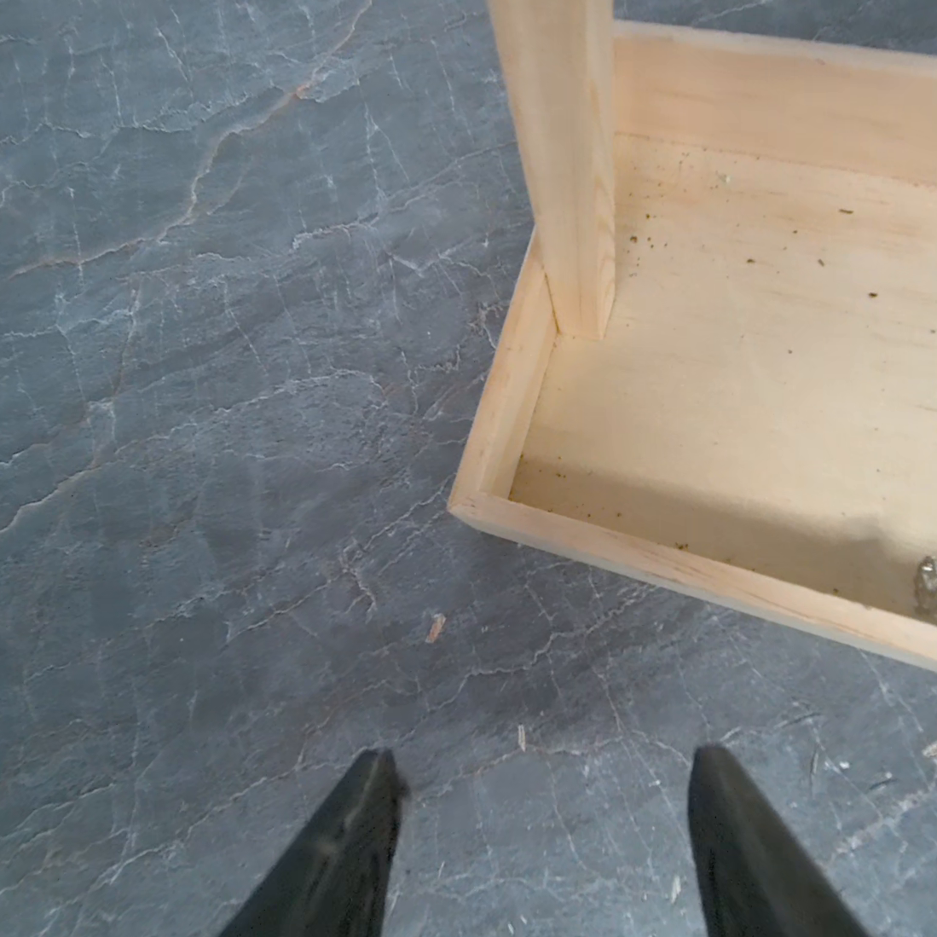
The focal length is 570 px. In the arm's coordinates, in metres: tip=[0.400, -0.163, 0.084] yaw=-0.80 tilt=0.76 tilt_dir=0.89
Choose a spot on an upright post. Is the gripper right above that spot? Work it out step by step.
Upright post: at (563, 146)
Going straight down, the gripper lands at: (560, 728)
Offset right in the image ~ 0.009 m
Offset up in the image ~ 0.111 m
Image right, in the arm's axes = (cos(yaw), sin(yaw)) = (cos(-0.80), sin(-0.80)) = (0.697, -0.717)
Image up, in the arm's axes = (-sin(yaw), cos(yaw)) = (0.717, 0.697)
Move = offset right * image right + offset up * image up = 0.009 * (0.697, -0.717) + 0.111 * (0.717, 0.697) = (0.086, 0.071) m
Target = tip + move = (0.400, -0.163) + (0.086, 0.071) = (0.486, -0.092) m
Distance to move = sqrt(0.086**2 + 0.071**2) = 0.112 m
Lined up (within 0.02 m)? 0.112 >= 0.02, so no
